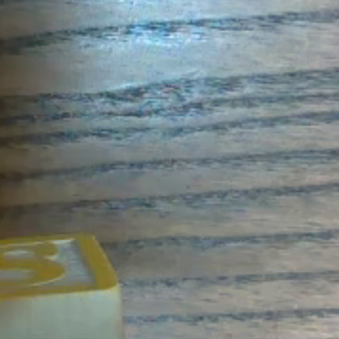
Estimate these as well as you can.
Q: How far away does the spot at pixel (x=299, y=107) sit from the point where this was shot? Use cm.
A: Approx. 12.2 cm
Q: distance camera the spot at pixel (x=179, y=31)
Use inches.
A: Approx. 4.5 in
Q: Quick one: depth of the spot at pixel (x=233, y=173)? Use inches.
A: Approx. 4.8 in
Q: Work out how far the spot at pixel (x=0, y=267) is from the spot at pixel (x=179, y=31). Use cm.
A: Approx. 5.3 cm
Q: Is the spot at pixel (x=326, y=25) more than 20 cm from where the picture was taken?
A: No
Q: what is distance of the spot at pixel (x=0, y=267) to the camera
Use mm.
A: Approx. 92 mm
